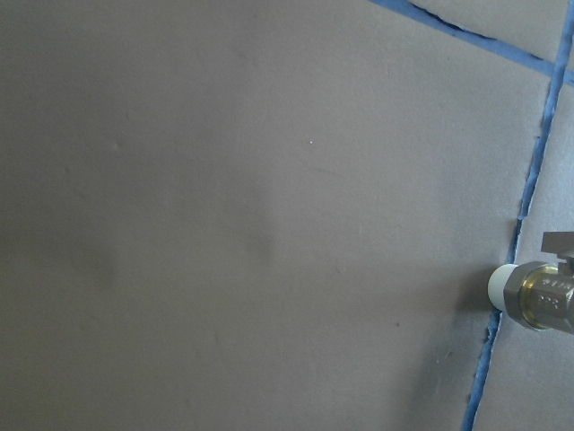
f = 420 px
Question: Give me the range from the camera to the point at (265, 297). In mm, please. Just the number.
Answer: 250

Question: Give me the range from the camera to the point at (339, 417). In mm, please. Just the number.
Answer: 260

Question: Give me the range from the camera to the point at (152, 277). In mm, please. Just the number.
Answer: 236

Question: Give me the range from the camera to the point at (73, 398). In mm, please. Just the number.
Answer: 229

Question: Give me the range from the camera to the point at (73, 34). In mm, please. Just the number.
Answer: 227

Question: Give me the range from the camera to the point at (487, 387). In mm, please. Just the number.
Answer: 280

